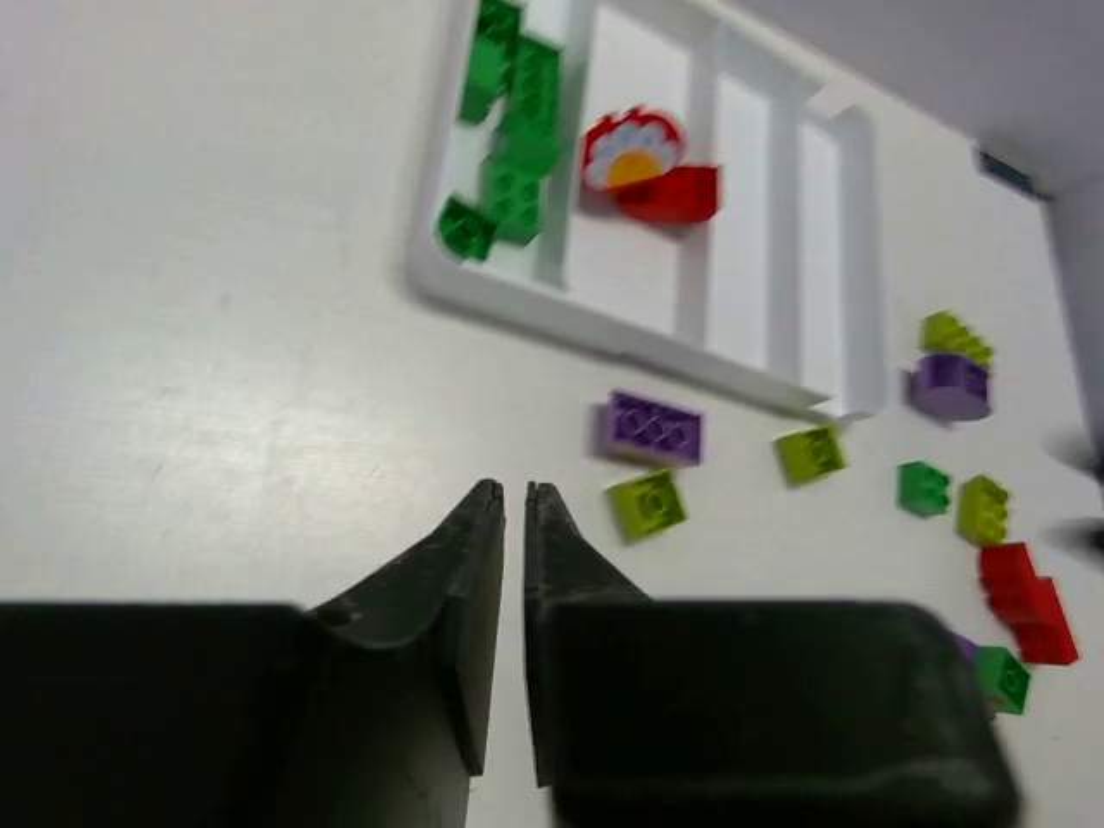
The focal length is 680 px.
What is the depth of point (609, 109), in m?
0.456
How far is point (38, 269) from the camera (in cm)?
28.4
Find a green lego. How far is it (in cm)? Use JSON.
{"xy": [922, 483], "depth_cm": 49.5}
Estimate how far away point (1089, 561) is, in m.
0.608
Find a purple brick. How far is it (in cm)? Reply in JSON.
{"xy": [646, 430], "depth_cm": 38.6}
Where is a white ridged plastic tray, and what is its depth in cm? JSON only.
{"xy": [756, 306], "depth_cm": 47.9}
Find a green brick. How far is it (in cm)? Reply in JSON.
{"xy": [646, 501], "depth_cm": 37.6}
